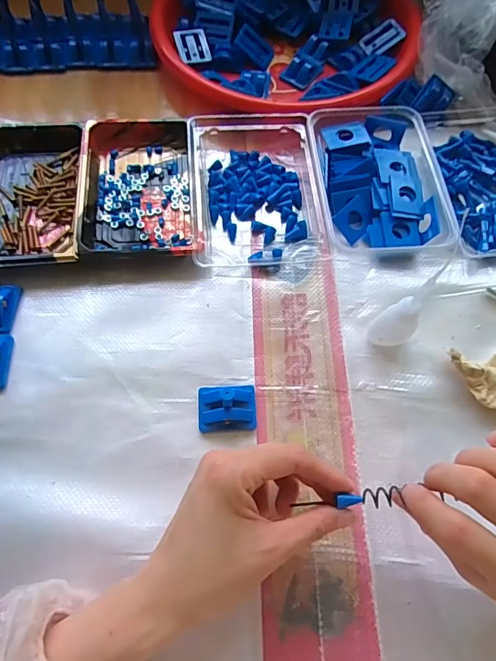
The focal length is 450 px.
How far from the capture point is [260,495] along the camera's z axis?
0.307 metres

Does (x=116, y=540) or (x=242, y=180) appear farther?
(x=242, y=180)

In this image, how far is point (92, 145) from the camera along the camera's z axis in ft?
1.439

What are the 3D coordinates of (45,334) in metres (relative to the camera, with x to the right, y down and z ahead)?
(-0.170, 0.003, 0.373)

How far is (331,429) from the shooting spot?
0.345m

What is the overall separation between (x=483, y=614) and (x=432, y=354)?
0.183m

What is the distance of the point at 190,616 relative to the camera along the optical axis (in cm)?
24.0

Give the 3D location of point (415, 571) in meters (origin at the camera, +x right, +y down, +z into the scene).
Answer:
(0.114, 0.164, 0.306)

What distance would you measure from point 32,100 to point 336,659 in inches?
23.03

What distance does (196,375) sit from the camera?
36.3 centimetres

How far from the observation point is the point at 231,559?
0.815 ft

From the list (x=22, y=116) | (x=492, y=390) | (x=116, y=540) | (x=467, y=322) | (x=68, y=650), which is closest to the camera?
(x=68, y=650)

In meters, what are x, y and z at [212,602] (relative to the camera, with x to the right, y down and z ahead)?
(-0.019, 0.146, 0.243)

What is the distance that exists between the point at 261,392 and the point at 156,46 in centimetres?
40.3

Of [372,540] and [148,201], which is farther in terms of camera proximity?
[148,201]

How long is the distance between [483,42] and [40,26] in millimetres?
494

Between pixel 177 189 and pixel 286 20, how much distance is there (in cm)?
27.4

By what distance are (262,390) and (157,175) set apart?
9.57 inches

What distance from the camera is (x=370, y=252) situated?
411 millimetres

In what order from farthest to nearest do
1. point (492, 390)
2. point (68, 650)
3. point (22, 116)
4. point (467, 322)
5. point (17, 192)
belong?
point (22, 116) > point (17, 192) > point (467, 322) > point (492, 390) > point (68, 650)

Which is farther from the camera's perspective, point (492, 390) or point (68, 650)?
point (492, 390)

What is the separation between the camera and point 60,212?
1.380 feet

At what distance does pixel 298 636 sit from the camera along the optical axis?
0.289m
